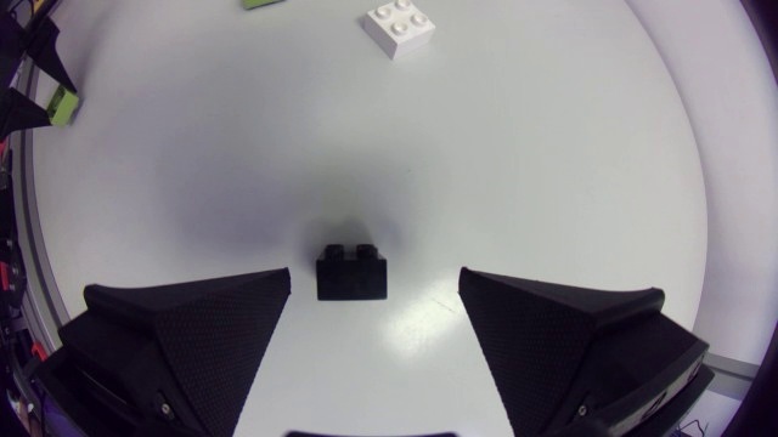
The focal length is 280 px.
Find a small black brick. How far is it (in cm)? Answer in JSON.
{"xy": [350, 273], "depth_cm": 12.0}
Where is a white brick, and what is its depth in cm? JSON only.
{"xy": [398, 28], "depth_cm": 13.9}
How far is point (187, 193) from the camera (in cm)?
14.0
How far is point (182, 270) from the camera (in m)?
0.137
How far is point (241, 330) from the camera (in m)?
0.065
